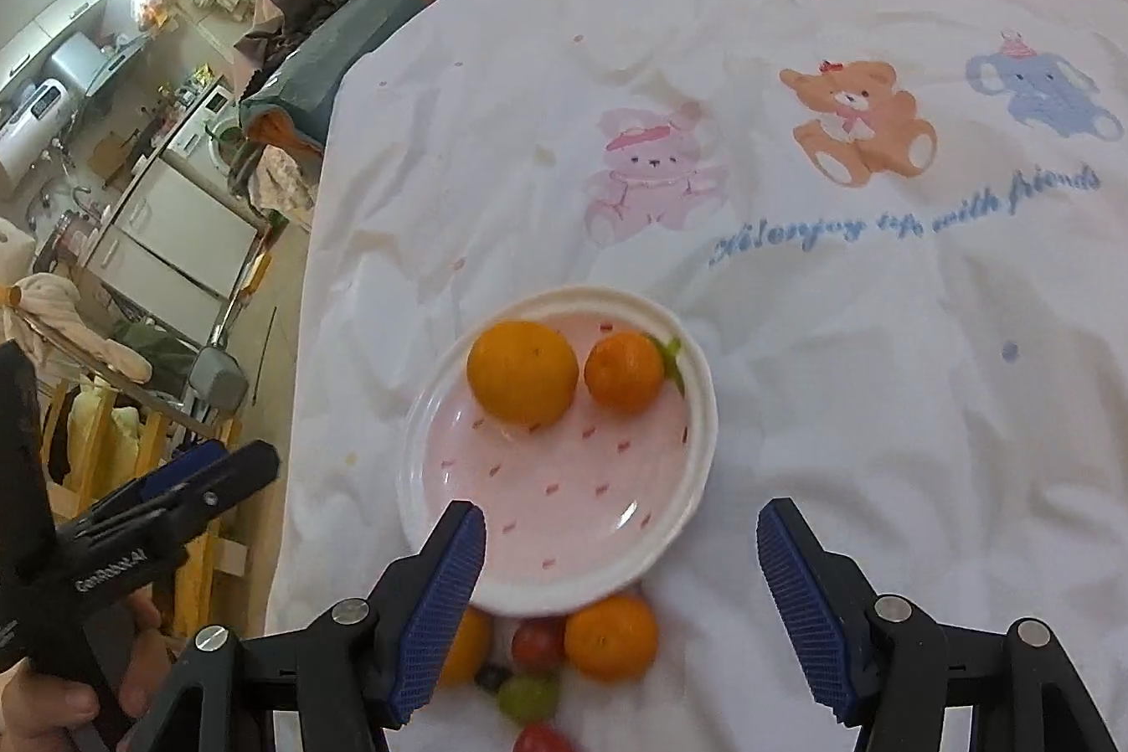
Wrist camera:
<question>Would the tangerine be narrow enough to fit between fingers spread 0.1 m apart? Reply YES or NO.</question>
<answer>YES</answer>
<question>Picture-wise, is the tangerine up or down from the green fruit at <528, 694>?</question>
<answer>up</answer>
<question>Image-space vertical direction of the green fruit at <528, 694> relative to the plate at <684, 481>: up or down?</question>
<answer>down</answer>
